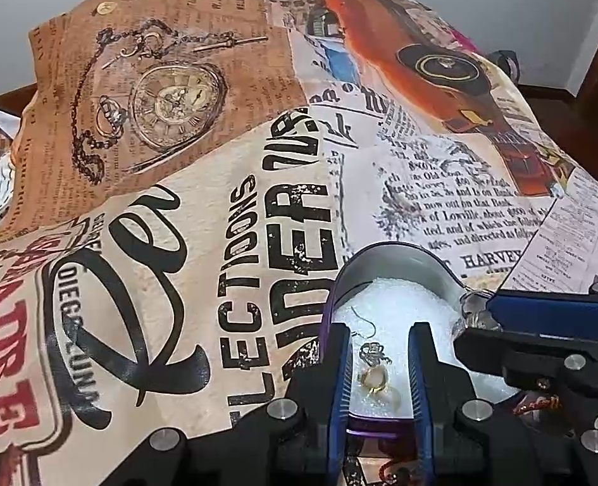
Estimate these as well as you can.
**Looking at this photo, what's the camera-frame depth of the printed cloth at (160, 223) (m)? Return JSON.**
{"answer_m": 0.254}

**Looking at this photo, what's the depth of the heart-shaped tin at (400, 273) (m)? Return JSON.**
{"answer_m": 0.190}

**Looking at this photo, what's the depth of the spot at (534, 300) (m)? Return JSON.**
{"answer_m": 0.127}

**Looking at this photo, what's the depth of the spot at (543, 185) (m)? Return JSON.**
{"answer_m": 0.275}

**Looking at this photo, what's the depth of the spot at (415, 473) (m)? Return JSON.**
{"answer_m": 0.130}

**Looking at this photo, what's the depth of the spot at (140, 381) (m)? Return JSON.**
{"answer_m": 0.183}

